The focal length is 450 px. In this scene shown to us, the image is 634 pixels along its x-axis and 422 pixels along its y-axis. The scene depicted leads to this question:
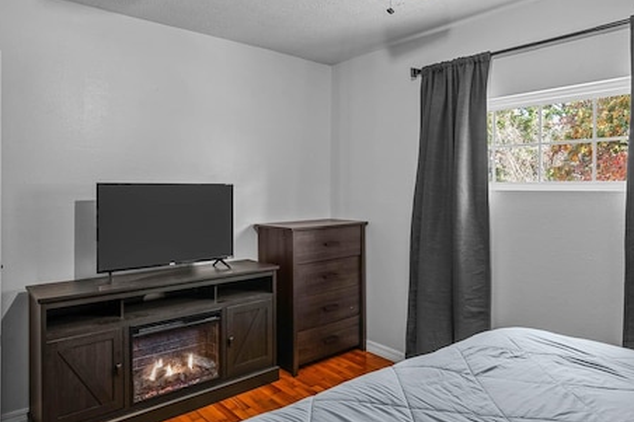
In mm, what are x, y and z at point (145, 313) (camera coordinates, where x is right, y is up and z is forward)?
(-1034, -611, 2640)

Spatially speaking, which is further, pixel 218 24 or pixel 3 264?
pixel 218 24

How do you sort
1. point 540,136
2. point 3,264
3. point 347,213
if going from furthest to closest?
point 347,213 > point 540,136 > point 3,264

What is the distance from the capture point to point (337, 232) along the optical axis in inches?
146

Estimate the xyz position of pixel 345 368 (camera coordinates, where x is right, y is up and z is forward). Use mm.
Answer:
(211, -1215, 3573)

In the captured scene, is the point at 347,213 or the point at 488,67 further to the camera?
the point at 347,213

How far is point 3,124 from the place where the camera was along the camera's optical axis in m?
2.44

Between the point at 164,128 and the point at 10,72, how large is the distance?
985 mm

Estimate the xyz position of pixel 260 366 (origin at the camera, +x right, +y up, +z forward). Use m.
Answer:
(-0.41, -1.09, 3.20)

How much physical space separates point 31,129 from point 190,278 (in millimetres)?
1308

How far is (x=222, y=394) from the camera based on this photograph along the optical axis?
2961mm

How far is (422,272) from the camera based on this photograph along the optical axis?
3.34 m

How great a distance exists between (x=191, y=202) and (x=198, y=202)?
0.05 meters

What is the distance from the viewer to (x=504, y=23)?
9.87 ft

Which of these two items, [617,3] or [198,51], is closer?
[617,3]

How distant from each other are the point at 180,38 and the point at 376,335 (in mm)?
2854

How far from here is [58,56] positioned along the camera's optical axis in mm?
2606

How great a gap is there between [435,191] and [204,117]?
1796mm

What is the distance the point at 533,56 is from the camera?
9.48 feet

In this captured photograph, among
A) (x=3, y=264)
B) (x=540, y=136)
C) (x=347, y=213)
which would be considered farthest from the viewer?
(x=347, y=213)

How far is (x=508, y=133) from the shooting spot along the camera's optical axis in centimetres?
316

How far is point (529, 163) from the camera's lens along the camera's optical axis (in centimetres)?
306

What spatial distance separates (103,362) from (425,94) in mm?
2769
